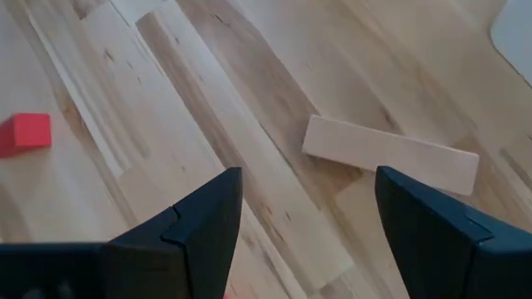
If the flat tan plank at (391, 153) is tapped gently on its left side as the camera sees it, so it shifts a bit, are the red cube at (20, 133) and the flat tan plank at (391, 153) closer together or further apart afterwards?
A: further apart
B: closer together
A
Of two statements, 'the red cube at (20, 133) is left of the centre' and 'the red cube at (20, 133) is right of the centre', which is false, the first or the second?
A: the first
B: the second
B
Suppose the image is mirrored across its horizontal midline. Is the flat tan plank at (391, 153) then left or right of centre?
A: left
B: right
B
